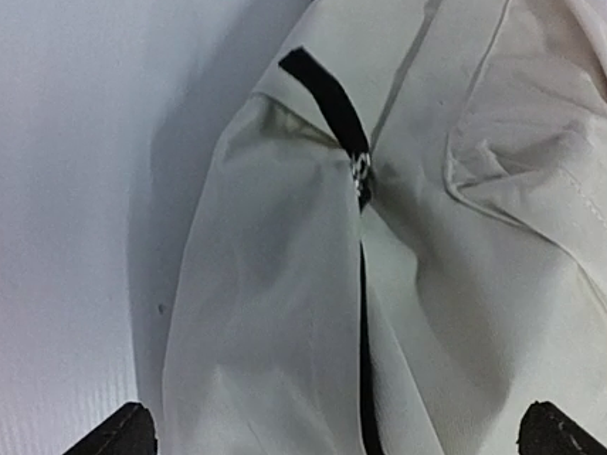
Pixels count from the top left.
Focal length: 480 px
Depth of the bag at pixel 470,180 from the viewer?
0.187 m.
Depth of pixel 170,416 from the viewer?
0.189 m.
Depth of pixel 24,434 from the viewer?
0.179 m.
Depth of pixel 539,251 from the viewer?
0.171 m.
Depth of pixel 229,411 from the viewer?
0.165 m.
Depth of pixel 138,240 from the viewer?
0.220 m.
